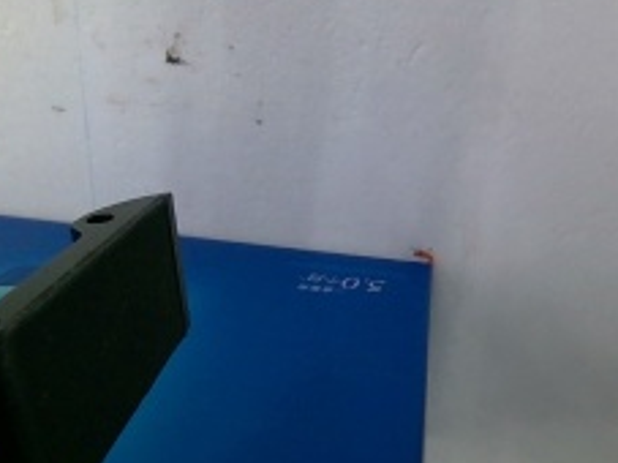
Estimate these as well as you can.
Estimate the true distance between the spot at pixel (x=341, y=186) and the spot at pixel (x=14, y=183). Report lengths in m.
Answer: 0.149 meters
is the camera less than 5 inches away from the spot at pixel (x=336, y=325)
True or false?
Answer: false
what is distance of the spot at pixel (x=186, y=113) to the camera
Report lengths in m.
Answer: 0.262 meters
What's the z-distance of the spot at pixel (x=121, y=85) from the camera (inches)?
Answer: 10.4 inches
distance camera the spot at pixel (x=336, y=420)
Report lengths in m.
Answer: 0.167 meters
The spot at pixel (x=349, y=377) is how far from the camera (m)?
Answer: 0.185 meters
